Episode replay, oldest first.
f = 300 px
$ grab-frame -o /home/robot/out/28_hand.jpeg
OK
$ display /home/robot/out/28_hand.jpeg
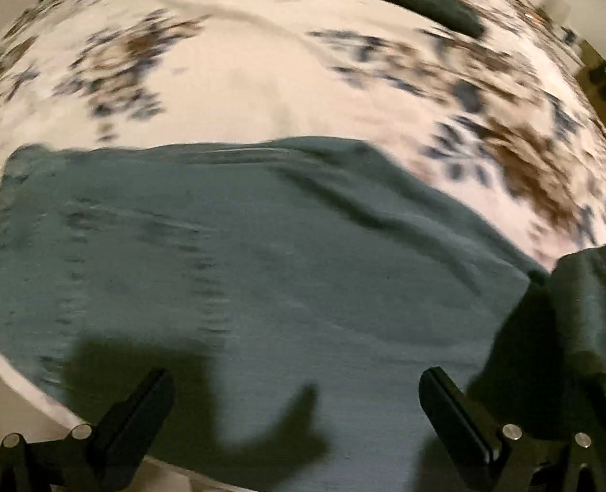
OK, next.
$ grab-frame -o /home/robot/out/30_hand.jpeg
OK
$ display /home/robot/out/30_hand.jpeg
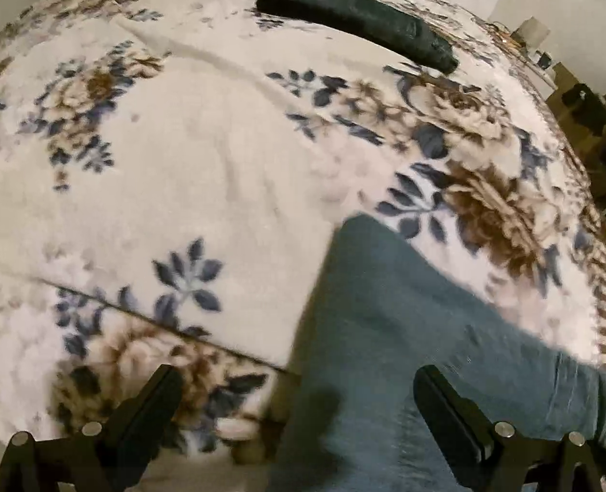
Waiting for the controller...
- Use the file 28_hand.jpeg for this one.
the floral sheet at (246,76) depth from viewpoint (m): 0.21
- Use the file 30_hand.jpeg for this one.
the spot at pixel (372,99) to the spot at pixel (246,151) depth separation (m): 0.06
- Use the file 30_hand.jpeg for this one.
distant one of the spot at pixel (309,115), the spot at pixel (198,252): spot at pixel (309,115)
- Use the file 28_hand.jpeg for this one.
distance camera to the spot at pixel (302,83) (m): 0.22
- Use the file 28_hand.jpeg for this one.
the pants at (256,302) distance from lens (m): 0.16
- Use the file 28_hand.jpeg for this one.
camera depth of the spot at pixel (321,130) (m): 0.20
